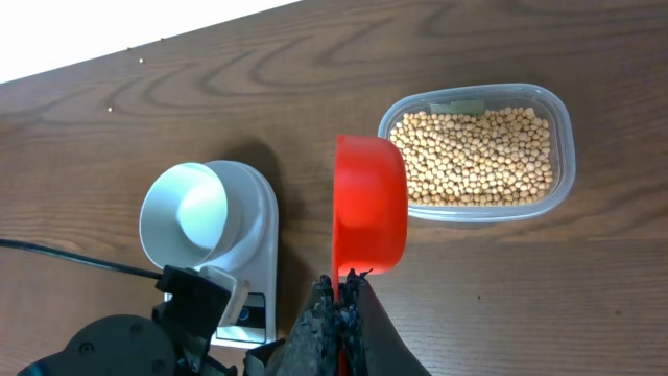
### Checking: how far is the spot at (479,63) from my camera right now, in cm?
38.1 cm

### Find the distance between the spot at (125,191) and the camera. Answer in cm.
52.0 cm

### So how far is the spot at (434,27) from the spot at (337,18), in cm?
13.2 cm

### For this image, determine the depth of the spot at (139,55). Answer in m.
0.581 m

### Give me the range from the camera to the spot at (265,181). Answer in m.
0.419 m

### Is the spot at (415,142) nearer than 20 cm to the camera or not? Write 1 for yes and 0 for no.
0

